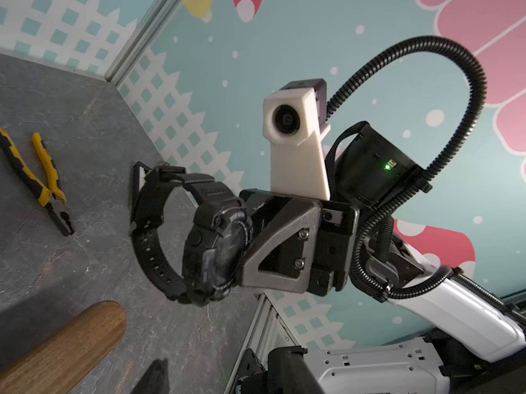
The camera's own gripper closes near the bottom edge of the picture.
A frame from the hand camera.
Prompt: How far left/right, up/down and in/out from the fingertips is the black watch seen at column 220, row 237? (Unit: meters) Answer in a sentence.
Response: The fingertips need to go 0.002 metres left, 0.020 metres up and 0.058 metres forward.

